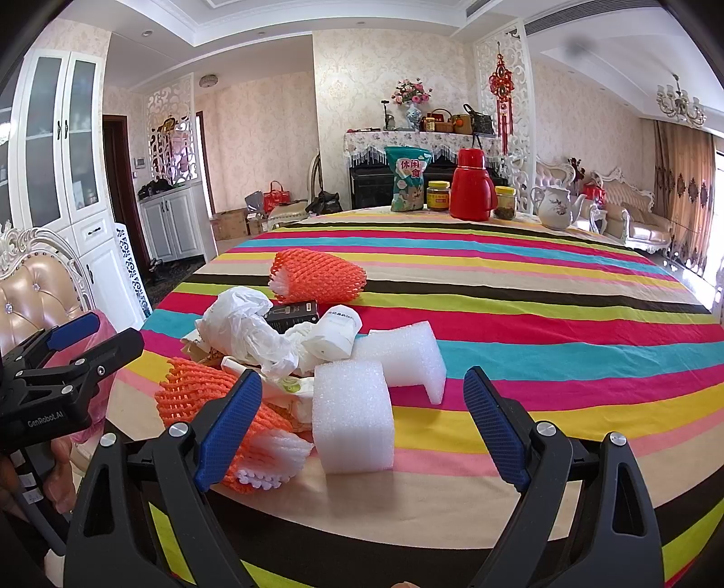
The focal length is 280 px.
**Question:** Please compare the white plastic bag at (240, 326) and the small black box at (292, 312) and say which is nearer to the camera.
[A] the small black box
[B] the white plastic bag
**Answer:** B

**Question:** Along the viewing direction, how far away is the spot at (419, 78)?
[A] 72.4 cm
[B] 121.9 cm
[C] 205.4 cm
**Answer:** C

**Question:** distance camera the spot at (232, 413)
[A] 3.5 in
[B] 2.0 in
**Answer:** A

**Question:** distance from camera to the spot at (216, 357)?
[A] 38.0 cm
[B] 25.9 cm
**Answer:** B

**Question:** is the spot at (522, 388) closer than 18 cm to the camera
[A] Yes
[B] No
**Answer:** B

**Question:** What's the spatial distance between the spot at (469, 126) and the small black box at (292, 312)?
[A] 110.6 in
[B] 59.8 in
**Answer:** A

